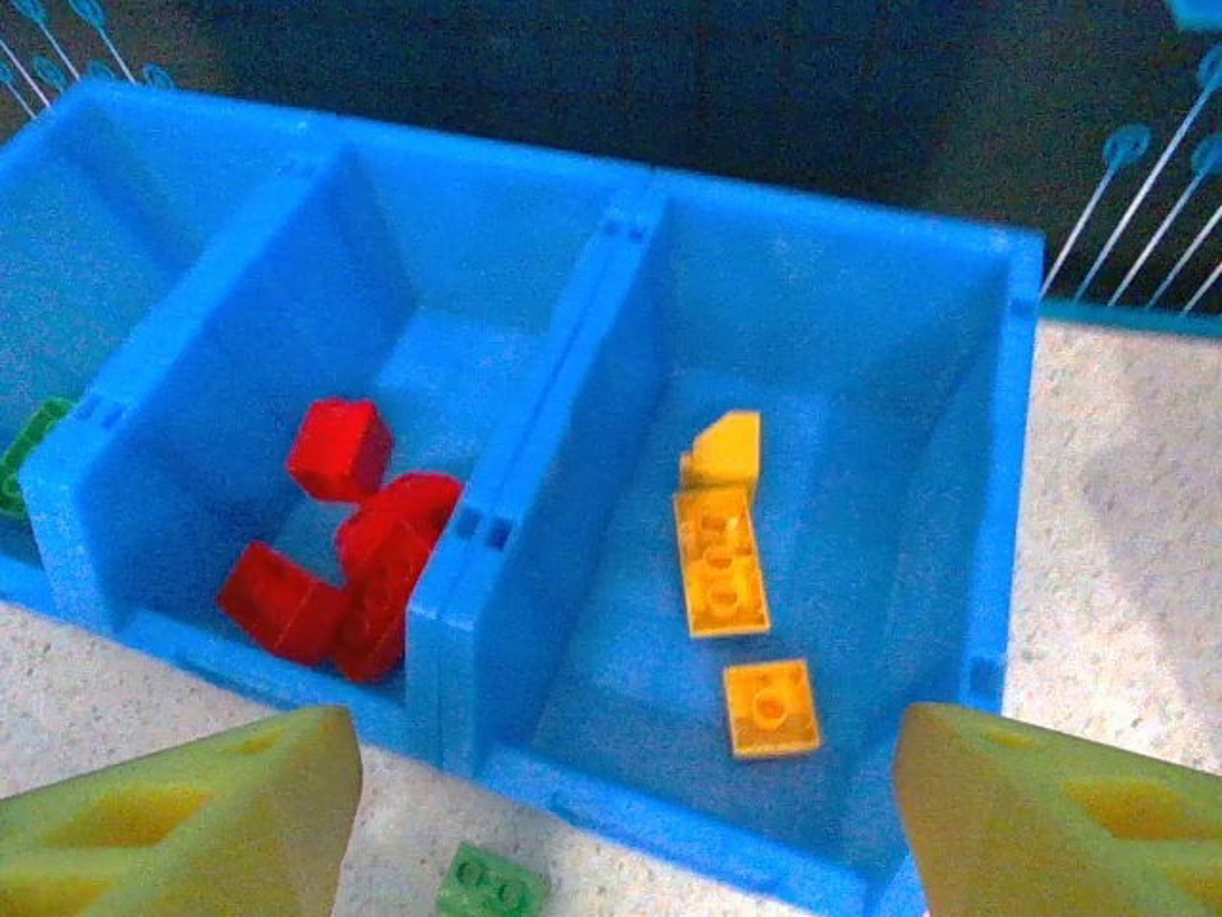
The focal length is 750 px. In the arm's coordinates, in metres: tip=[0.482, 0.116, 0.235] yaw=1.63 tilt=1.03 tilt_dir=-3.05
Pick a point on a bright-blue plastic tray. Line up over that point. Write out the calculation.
Bright-blue plastic tray: at (892, 440)
Where the gripper would land: (660, 875)
Gap right in the picture ≈ 0.118 m
Gap up in the picture ≈ 0.181 m
Picture right, in the arm's axes = (cos(yaw), sin(yaw)) = (cos(1.63), sin(1.63)) = (-0.059, 0.998)
Picture up, in the arm's axes = (-sin(yaw), cos(yaw)) = (-0.998, -0.059)
Move = gap right · picture right + gap up · picture up = 0.118 · (-0.059, 0.998) + 0.181 · (-0.998, -0.059) = (-0.188, 0.107) m
Goal = tip + move = (0.482, 0.116) + (-0.188, 0.107) = (0.294, 0.223) m
Length of the move = √((-0.188)² + 0.107²) = 0.216 m
Lined up before the move (within 0.02 m)? 0.216 ≥ 0.02, so no
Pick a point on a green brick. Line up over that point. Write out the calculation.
Green brick: at (485, 887)
Where the gripper would land: (660, 875)
Gap right in the picture ≈ -0.059 m
Gap up in the picture ≈ -0.004 m
Picture right, in the arm's axes = (cos(yaw), sin(yaw)) = (cos(1.63), sin(1.63)) = (-0.059, 0.998)
Picture up, in the arm's axes = (-sin(yaw), cos(yaw)) = (-0.998, -0.059)
Move = gap right · picture right + gap up · picture up = -0.059 · (-0.059, 0.998) + (-0.004) · (-0.998, -0.059) = (0.007, -0.059) m
Goal = tip + move = (0.482, 0.116) + (0.007, -0.059) = (0.489, 0.057) m
Length of the move = √(0.007² + (-0.059)²) = 0.059 m
Lined up before the move (within 0.02 m)? 0.059 ≥ 0.02, so no
